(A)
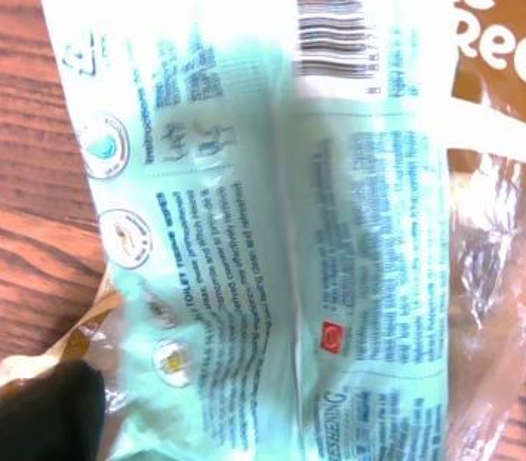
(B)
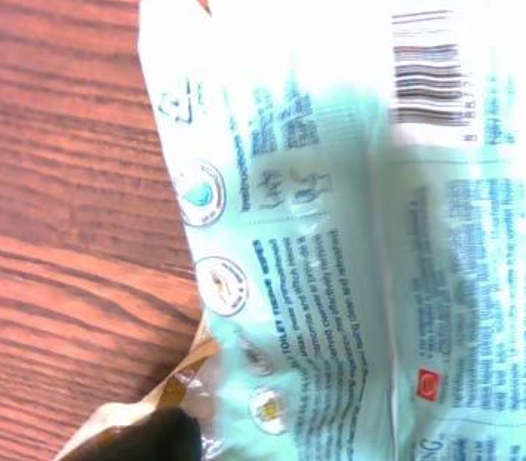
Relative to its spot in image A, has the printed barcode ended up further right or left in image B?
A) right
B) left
A) right
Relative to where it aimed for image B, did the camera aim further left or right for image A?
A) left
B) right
B) right
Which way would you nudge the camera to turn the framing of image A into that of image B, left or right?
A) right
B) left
B) left
